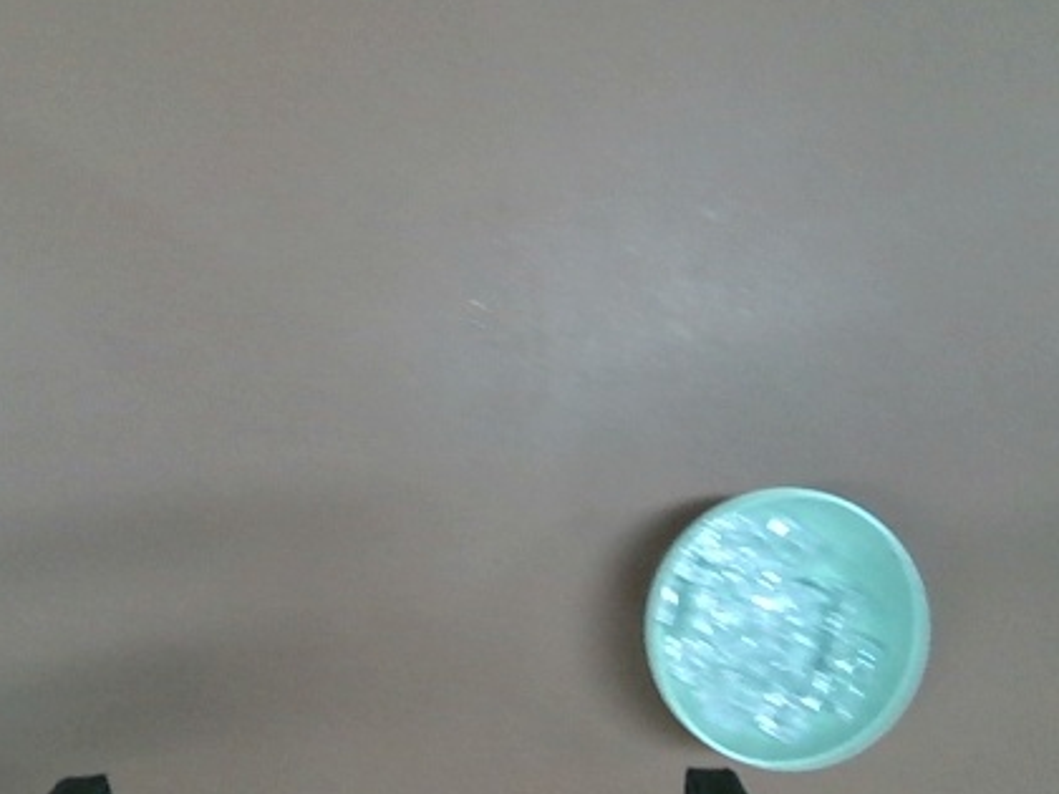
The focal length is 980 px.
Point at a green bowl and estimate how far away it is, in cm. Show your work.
Position in the image: (903, 583)
Edge pixels: (686, 528), (887, 730)
Size in the image = sqrt((887 - 686)^2 + (730 - 528)^2) = 285 px
Physical size: about 13.5 cm
Depth = focal length * physical size / size in the image = 980 * 13.5 / 285 = 46.4 cm
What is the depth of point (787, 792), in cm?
51.9
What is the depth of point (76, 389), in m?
0.493
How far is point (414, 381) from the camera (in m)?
0.502
